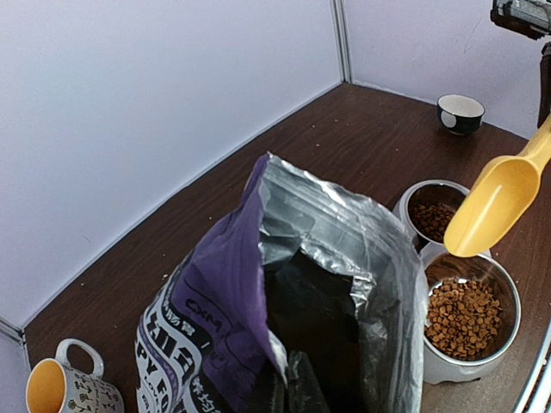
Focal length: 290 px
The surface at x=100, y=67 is 31.4 centimeters above the table.
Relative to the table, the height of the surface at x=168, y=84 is 21.3 centimeters.
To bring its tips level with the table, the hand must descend 25.8 centimeters.
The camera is 36.0 centimeters above the table.
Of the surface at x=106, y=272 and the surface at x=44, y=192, the surface at x=106, y=272 is lower.
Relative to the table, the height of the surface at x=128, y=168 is 10.6 centimeters.
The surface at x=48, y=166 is 21.3 centimeters above the table.
